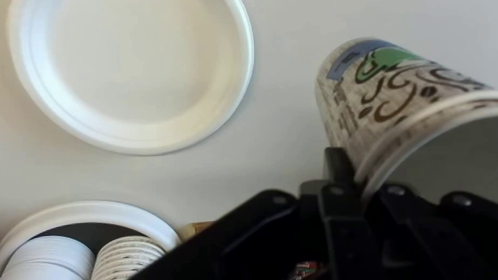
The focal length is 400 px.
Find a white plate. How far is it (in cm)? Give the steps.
Pixel: (130, 49)
Edge pixels: (8, 45), (254, 45)
Size in pixels = 254 - 8 = 246 px
Real size ~ 22.3 cm
Depth = focal length * real size / size in pixels = 400 * 22.3 / 246 = 36.3 cm
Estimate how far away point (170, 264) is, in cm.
9.3
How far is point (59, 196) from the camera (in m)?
0.451
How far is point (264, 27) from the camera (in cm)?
41.1
